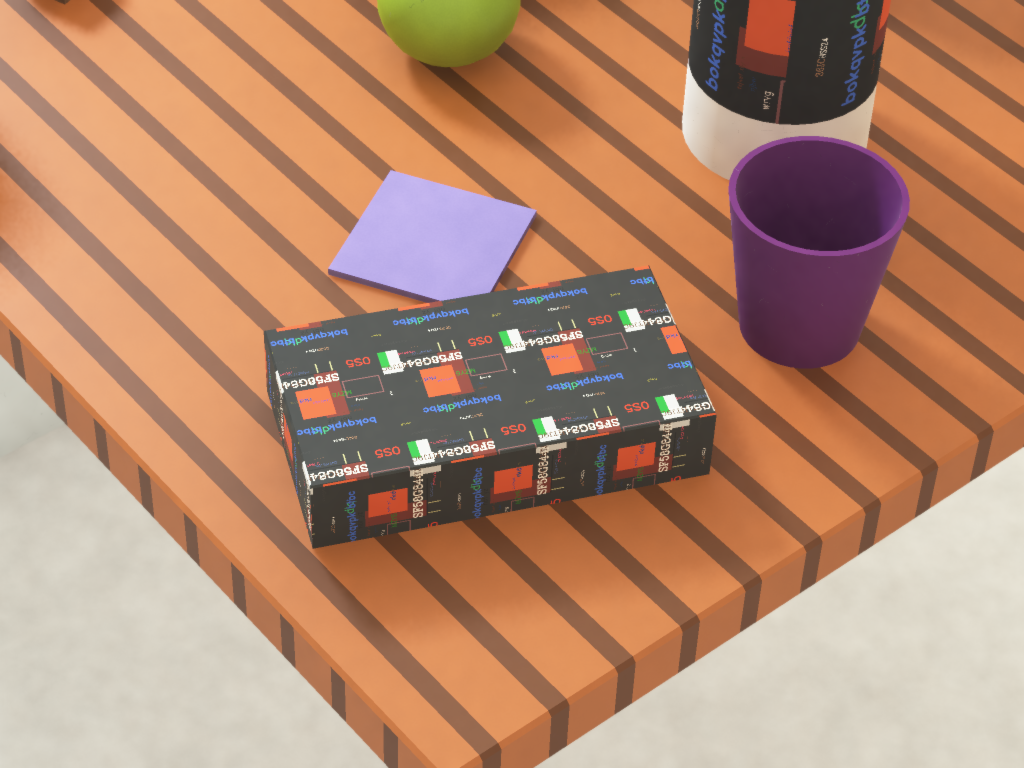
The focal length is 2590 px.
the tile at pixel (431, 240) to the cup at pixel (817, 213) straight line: 17.3 cm
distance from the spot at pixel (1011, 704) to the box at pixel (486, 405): 121.0 cm
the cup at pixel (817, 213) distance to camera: 112.4 cm
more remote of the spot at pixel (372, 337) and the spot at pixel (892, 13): The spot at pixel (892, 13)
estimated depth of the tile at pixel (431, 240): 115.9 cm
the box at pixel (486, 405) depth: 104.2 cm
